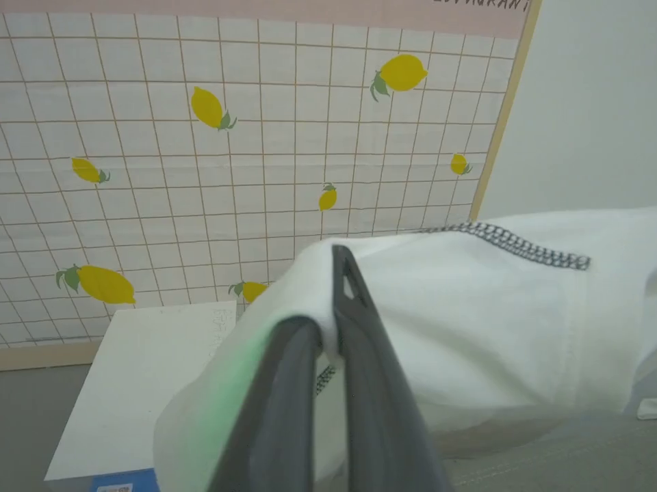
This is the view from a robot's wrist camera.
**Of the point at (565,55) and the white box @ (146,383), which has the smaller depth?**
the white box @ (146,383)

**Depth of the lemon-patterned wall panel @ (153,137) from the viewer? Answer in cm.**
45.4 cm

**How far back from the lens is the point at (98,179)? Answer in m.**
0.468 m

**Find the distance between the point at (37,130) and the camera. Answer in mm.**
414 mm

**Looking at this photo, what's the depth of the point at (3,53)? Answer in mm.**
359 mm

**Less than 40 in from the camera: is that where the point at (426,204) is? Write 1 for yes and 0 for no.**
1

